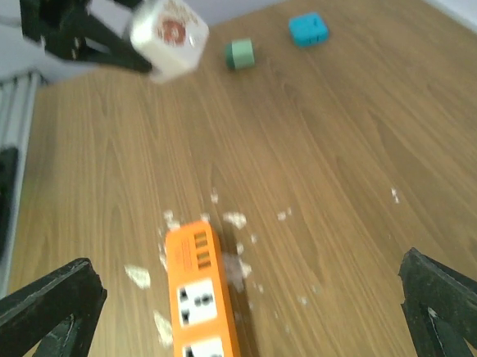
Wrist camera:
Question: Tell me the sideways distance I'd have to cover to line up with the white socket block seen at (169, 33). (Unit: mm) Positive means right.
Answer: -69

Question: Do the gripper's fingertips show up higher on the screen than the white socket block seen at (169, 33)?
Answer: no

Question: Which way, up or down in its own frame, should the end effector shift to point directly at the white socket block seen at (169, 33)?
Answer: up

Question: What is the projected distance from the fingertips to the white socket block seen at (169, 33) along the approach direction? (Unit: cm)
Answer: 22.3

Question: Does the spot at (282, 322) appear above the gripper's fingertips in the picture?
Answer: no

